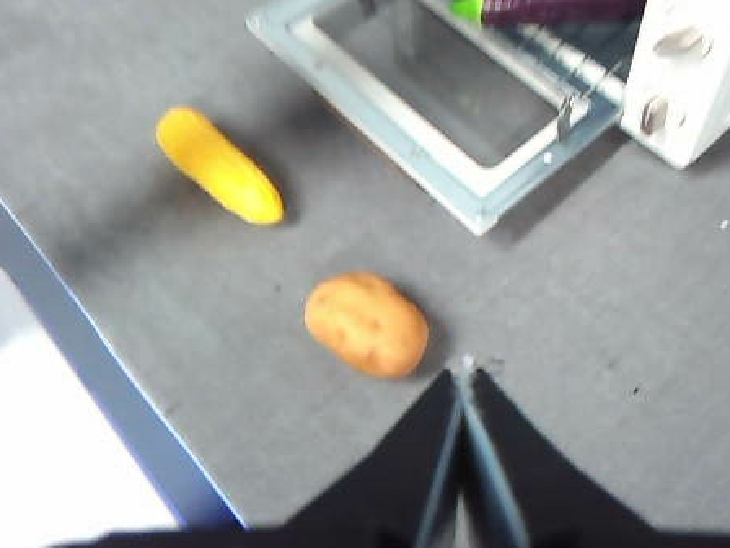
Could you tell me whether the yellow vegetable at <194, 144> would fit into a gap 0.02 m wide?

No

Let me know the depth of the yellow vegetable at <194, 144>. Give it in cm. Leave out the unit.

58.5

